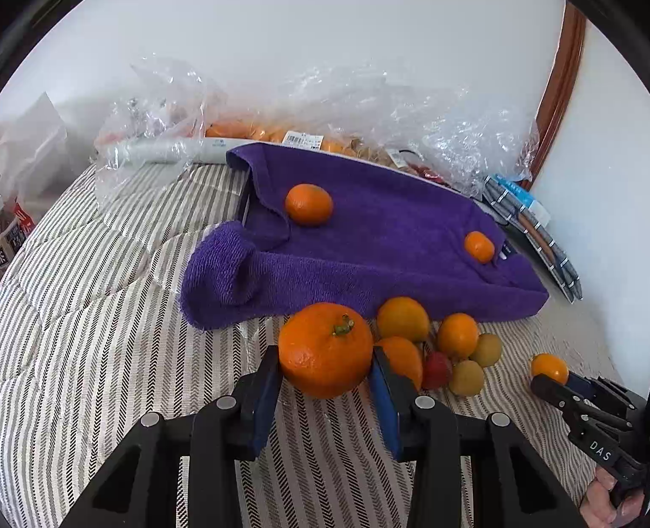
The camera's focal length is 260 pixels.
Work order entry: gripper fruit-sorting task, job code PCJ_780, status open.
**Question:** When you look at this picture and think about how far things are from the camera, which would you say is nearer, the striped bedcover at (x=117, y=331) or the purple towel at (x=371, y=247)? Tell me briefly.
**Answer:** The striped bedcover.

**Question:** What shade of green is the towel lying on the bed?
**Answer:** It's purple, not green.

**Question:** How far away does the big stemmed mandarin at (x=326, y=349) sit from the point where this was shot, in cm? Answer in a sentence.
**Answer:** The camera is 9.7 cm from the big stemmed mandarin at (x=326, y=349).

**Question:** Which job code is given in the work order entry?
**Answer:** PCJ_780

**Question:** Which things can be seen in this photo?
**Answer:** Round fruits, a purple towel, striped bedding, plastic bags, black grippers and a hand

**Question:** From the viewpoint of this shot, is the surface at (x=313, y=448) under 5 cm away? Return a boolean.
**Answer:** False

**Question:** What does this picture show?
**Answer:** Orange, yellowish and red fruits lie on and around a purple towel on striped bedding, with clear plastic bags behind and black gripper jaws in front.

